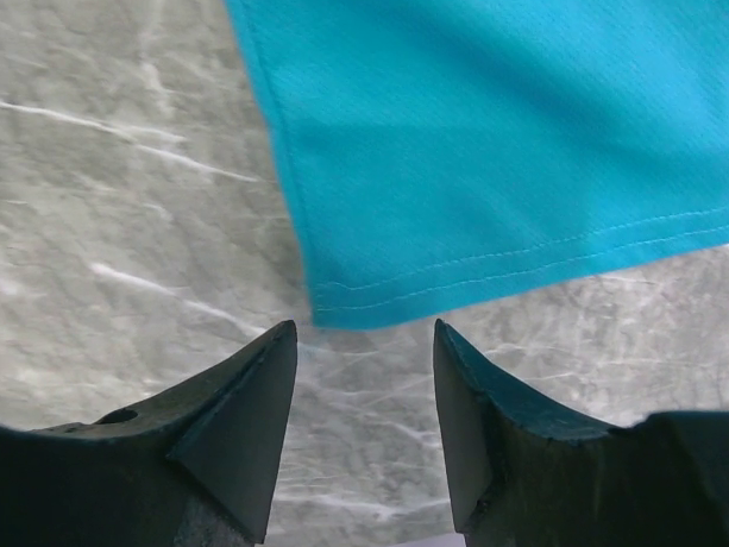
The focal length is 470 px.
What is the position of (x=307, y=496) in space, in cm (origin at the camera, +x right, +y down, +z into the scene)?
(-2.6, 10.3, 21.6)

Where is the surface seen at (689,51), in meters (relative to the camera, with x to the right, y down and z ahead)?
(0.089, -0.061, 0.124)

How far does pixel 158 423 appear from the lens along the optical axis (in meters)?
0.070

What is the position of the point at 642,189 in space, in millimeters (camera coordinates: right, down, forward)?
(90, -27, 148)

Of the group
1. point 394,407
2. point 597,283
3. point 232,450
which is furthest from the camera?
point 394,407

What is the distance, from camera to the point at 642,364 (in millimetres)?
195

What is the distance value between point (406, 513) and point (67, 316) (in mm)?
177

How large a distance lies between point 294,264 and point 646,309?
137 millimetres

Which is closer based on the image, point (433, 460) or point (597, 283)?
point (597, 283)

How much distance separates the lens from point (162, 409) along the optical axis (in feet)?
0.262

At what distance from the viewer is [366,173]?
0.135 metres

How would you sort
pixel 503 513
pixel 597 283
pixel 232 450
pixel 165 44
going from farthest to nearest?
pixel 597 283 > pixel 165 44 > pixel 232 450 > pixel 503 513

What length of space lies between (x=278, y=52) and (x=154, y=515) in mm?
102

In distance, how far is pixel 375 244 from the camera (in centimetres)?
14.8

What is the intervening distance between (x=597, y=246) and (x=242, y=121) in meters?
0.122

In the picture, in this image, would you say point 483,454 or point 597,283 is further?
point 597,283

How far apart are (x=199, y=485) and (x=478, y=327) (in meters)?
0.123

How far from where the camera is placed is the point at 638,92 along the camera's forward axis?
0.129m

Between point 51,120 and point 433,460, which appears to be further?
point 433,460

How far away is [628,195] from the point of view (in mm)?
148

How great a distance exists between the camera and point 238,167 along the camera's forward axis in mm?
132

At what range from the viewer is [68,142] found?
124 millimetres

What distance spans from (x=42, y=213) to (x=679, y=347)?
237 millimetres
